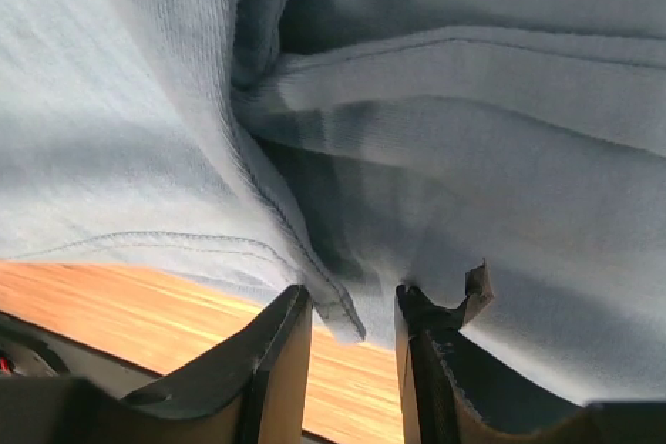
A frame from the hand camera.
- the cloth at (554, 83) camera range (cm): 9.4
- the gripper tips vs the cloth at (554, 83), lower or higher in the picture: lower
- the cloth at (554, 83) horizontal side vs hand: right
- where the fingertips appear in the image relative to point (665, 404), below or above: above
